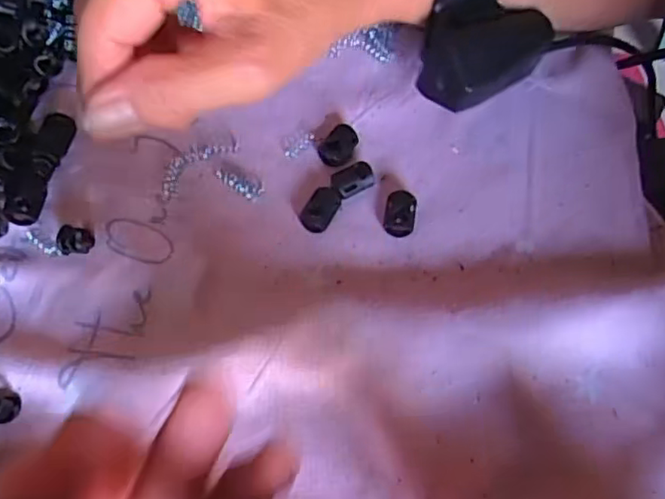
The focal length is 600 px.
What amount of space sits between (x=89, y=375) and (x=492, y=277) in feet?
0.568

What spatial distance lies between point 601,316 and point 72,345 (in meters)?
0.222

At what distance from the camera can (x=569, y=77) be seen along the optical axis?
310mm

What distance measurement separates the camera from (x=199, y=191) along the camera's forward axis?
292 mm

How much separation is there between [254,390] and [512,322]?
0.110 metres

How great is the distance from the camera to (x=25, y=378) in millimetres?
247

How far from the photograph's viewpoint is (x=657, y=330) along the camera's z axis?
24.9 centimetres

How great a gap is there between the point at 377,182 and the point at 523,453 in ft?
0.450

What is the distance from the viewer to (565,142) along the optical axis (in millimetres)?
299

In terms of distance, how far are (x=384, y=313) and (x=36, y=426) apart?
144mm

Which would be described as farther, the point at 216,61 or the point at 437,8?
the point at 437,8

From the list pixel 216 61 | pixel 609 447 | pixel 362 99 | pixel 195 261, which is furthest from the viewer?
pixel 362 99

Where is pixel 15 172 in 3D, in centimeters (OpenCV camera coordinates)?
(-14.3, -3.5, 28.1)

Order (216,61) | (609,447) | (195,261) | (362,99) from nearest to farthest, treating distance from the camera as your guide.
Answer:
(216,61), (609,447), (195,261), (362,99)

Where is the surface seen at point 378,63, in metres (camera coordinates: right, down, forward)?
(0.025, -0.100, 0.319)

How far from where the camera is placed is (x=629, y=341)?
24.9cm

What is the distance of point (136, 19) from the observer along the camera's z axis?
0.211 metres

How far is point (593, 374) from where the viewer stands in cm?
24.7

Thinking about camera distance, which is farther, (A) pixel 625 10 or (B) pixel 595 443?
(A) pixel 625 10

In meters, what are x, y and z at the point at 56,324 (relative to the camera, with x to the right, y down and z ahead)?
(-0.116, 0.032, 0.260)

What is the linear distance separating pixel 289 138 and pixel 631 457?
210mm

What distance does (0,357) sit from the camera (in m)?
0.250

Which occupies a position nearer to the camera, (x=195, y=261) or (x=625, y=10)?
(x=195, y=261)
